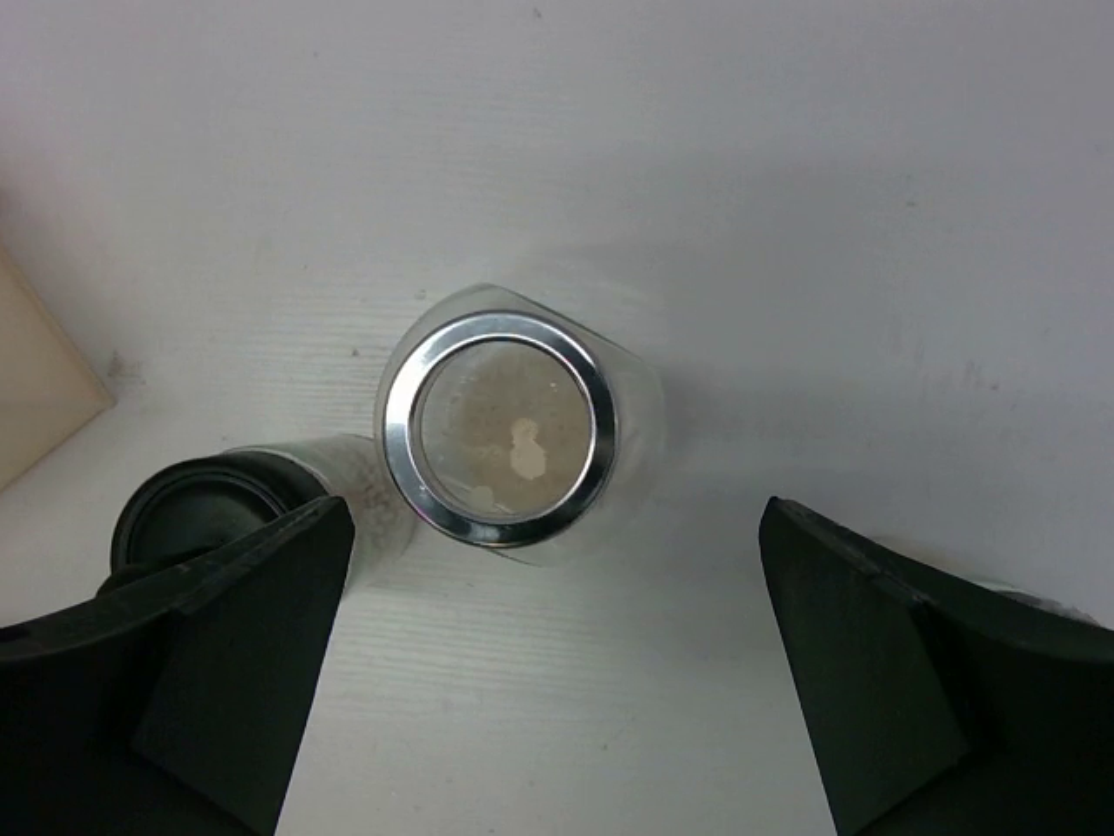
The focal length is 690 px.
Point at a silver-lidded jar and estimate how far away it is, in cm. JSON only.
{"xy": [519, 431], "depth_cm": 20.0}
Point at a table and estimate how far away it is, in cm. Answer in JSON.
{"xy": [785, 175], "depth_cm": 29.5}
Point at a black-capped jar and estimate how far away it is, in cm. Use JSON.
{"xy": [195, 509], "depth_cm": 19.2}
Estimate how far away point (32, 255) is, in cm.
31.1
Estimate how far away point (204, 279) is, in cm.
30.7
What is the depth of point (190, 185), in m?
0.307
